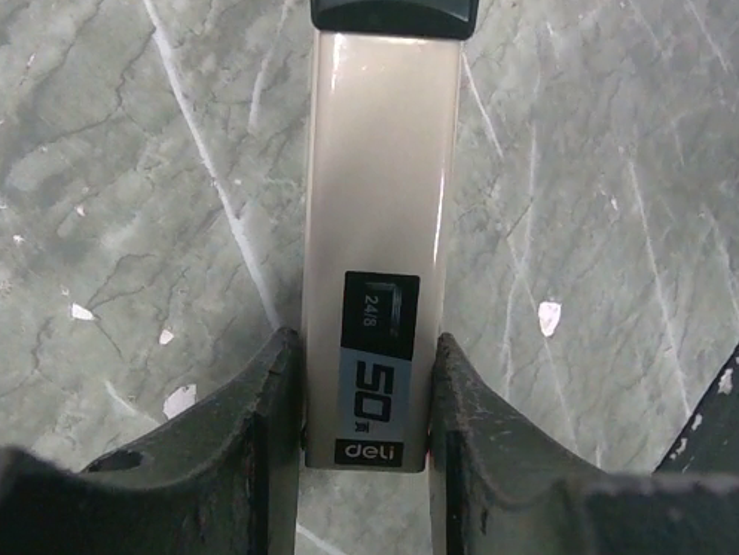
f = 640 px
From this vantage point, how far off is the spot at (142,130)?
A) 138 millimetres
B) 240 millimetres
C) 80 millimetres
A) 138 millimetres

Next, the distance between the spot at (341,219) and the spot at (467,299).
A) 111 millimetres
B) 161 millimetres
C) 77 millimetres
C) 77 millimetres

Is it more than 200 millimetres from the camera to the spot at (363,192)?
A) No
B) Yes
A) No

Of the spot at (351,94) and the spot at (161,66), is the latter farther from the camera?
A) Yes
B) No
A) Yes

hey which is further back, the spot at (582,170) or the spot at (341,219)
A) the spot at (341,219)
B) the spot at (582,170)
B) the spot at (582,170)

